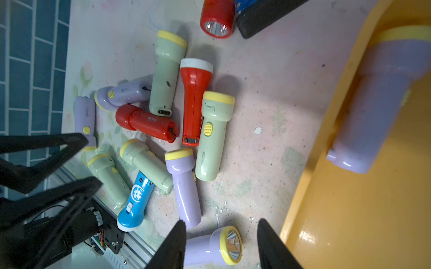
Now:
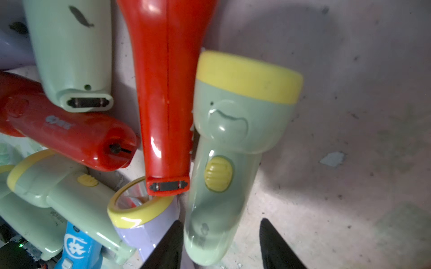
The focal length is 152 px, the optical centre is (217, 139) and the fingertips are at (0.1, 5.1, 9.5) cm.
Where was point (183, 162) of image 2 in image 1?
[197, 131]
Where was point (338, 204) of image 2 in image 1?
[264, 152]
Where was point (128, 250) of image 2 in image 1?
[167, 186]
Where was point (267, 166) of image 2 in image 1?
[233, 137]
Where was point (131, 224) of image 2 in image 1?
[174, 157]
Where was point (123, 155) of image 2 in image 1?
[173, 134]
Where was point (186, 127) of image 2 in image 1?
[199, 117]
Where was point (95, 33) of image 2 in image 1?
[171, 88]
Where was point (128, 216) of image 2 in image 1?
[174, 153]
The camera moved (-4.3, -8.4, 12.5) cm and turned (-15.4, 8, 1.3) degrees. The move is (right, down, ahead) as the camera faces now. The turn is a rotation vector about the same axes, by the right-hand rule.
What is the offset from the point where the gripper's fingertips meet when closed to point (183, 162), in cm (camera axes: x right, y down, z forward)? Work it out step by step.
Match in image 1: (197, 131)
Lens distortion: small
Without the rotation = (197, 131) rotated by (15.4, -8, -1.3) degrees = (172, 88)
Shift in y = 88 - 162 = -74 px
Pixels from centre = 88 - 139 = -51 px
Depth = (focal length × move down - pixels from centre × move ahead) / shift = (152 × (-8.4) - (-51) × 12.5) / (-74) = (-1276.8 - (-637.5)) / (-74) = -639.3 / (-74) = 8.6 cm
Right of the camera = (x - centre x) × depth / focal length = (183 - 217) × 8.6 / 152 = -1.9 cm
Down from the camera = (y - centre y) × depth / focal length = (162 - 139) × 8.6 / 152 = 1.3 cm
Offset = (right, down, depth) - fingertips = (-1.9, 1.3, 8.6) - (0.1, 5.1, 9.5) = (-2.0, -3.8, -0.9) cm
If I closed now, would that point be between the fingertips? no
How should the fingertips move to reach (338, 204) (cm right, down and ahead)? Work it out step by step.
Match in image 1: (264, 152)
Lens distortion: small
Without the rotation = (264, 152) rotated by (15.4, -8, -1.3) degrees = (242, 110)
Shift in x = 242 - 338 = -96 px
Pixels from centre = 242 - 217 = 25 px
Depth = (focal length × move right - pixels from centre × move ahead) / shift = (152 × (-4.3) - 25 × 12.5) / (-96) = (-653.6 - 312.5) / (-96) = -966.1 / (-96) = 10.1 cm
Right of the camera ≈ 8.1 cm
Down from the camera ≈ 4.0 cm
Offset = (right, down, depth) - fingertips = (8.1, 4.0, 10.1) - (0.1, 5.1, 9.5) = (8.0, -1.1, 0.6) cm
If I closed now, would that point be between the fingertips? no
